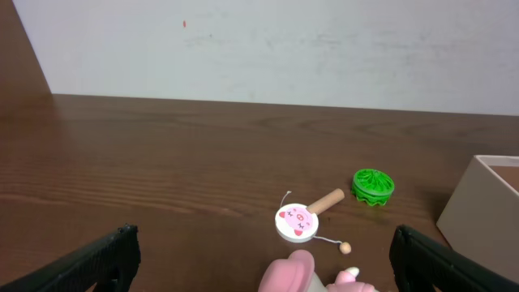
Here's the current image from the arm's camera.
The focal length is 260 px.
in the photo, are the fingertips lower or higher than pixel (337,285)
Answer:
Higher
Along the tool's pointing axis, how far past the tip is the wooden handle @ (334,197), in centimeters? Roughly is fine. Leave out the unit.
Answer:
20
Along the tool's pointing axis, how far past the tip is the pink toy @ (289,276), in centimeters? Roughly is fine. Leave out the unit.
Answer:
7
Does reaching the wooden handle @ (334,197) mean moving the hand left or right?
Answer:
right
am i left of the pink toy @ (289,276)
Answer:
Yes
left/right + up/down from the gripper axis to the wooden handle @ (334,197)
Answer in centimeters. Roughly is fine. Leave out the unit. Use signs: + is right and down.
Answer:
[9, 13]
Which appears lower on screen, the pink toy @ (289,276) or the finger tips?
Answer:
The pink toy @ (289,276)
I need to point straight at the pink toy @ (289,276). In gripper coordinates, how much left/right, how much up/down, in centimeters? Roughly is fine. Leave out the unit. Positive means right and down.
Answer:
[2, 11]
